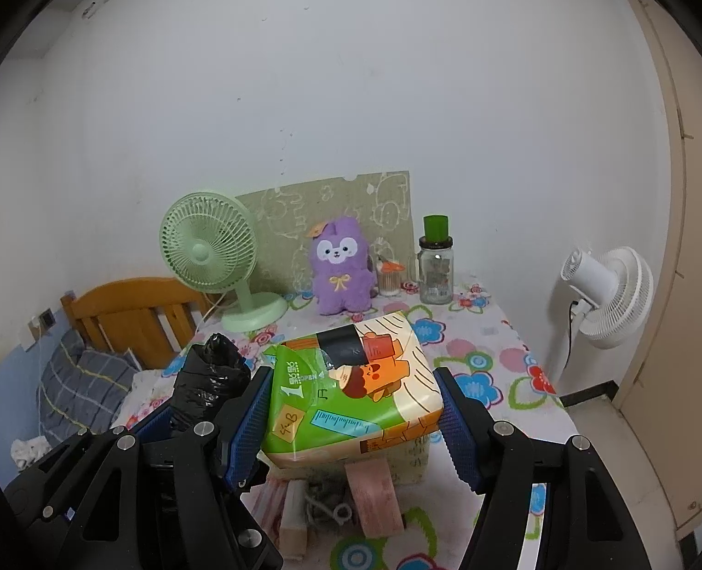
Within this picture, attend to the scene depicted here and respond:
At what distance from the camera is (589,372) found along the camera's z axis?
33.99 inches

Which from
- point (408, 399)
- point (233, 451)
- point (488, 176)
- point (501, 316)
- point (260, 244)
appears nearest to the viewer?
point (233, 451)

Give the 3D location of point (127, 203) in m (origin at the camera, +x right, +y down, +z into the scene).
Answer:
(-0.704, -0.268, 0.661)

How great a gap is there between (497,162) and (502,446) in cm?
71.2

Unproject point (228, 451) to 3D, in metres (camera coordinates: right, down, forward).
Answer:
(-0.035, 0.046, 0.064)

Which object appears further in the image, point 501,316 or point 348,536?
point 501,316

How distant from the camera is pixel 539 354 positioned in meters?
0.808

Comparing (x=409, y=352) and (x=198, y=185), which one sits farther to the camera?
(x=198, y=185)

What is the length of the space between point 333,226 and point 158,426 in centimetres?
59.8

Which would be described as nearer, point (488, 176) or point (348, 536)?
point (348, 536)

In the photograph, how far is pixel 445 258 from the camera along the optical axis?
1.815 ft

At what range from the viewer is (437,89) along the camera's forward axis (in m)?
0.530

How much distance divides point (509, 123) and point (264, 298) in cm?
76.9

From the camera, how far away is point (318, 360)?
11.4 cm

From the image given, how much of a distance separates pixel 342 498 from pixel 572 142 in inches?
36.20

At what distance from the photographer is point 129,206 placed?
0.665 metres

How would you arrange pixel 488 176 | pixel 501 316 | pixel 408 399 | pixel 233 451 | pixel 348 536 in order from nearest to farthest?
pixel 233 451 < pixel 408 399 < pixel 348 536 < pixel 501 316 < pixel 488 176

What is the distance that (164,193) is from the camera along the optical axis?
655mm

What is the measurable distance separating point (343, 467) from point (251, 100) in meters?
0.748

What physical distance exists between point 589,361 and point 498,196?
0.848 m

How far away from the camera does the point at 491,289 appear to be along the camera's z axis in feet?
2.387

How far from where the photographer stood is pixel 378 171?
0.629 m

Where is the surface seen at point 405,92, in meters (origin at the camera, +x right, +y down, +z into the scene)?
(0.123, -0.451, 0.540)
